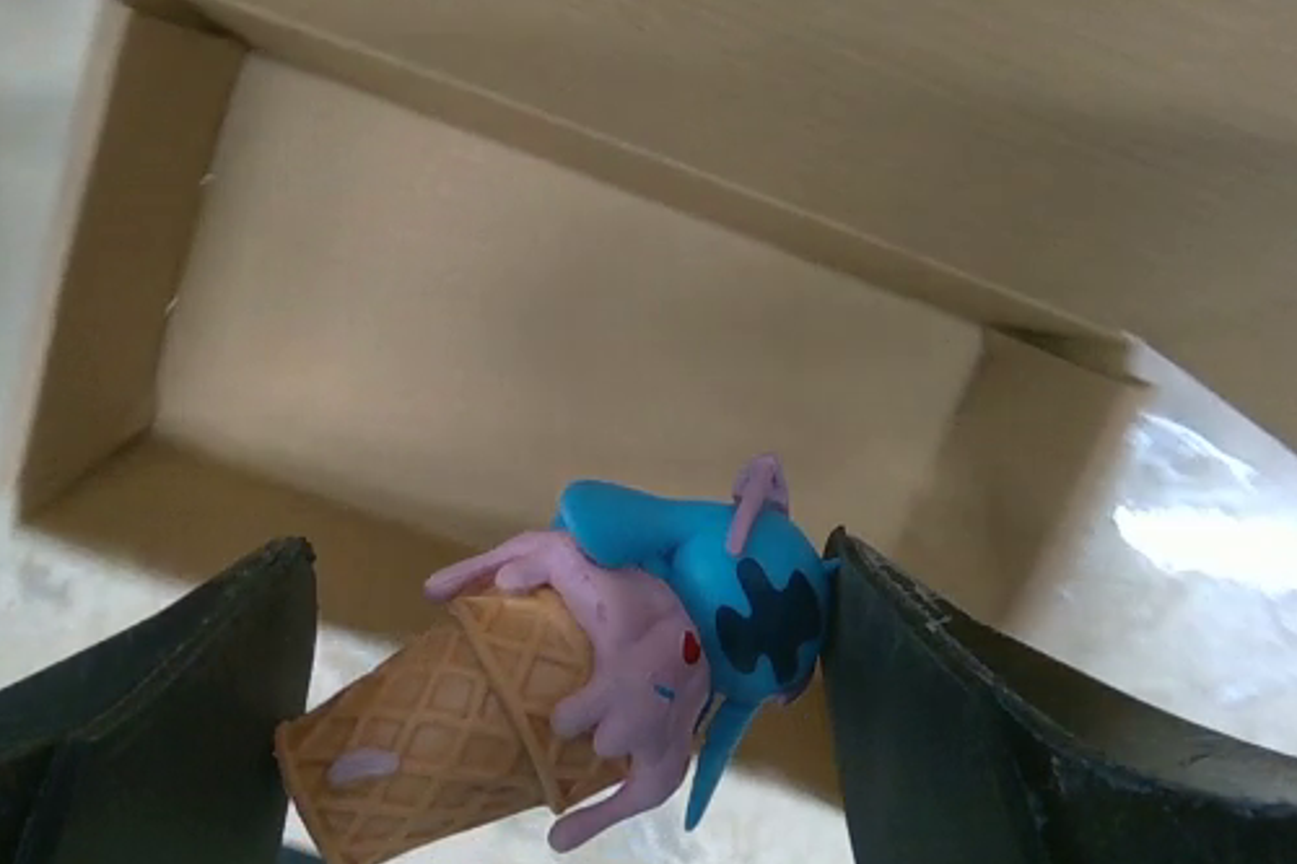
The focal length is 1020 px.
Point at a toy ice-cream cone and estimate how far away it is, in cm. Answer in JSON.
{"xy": [437, 745], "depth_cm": 11.5}
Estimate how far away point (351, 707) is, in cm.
11.9
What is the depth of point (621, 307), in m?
0.247
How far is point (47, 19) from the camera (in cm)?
28.8
